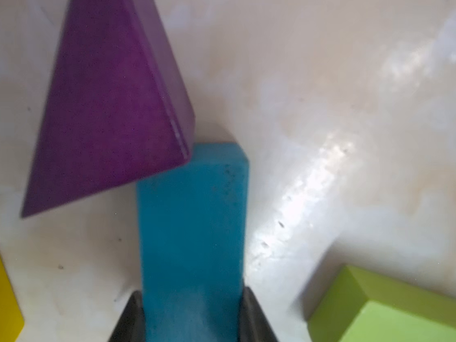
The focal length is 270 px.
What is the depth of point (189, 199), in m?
0.073
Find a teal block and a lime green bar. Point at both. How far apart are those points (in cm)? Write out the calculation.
Teal block: pixel (189, 200), depth ≈ 7.3 cm
Lime green bar: pixel (393, 334), depth ≈ 8.5 cm
Gap in the image plane ≈ 7.5 cm
Depth gap = 8.5 − 7.3 = 1.2 cm
Straight-line distance = √(gap in the image plane² + depth gap²) = √(7.5² + 1.2²) = 7.6 cm
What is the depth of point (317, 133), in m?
0.081
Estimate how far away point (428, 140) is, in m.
0.079
